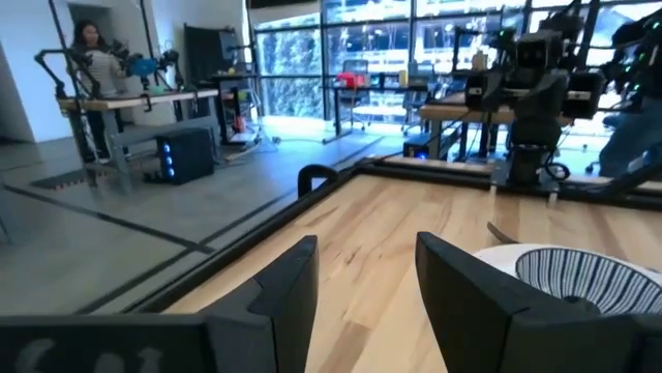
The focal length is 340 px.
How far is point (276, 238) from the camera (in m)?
0.534
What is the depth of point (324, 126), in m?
5.071
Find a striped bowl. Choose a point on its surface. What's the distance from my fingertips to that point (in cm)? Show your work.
Where the fingertips would meet: at (365, 249), depth ≈ 11.0 cm
Striped bowl: at (577, 275), depth ≈ 35.5 cm
Ahead = object depth - fingertip depth = 35.5 - 11.0 = 24.5 cm
Right of the fingertips ≈ 25.0 cm
Down from the fingertips ≈ 7.1 cm
Straight-line distance = sqrt(ahead^2 + right^2 + down^2) = sqrt(24.5^2 + 25.0^2 + 7.1^2) = 35.7 cm
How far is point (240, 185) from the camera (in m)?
3.187
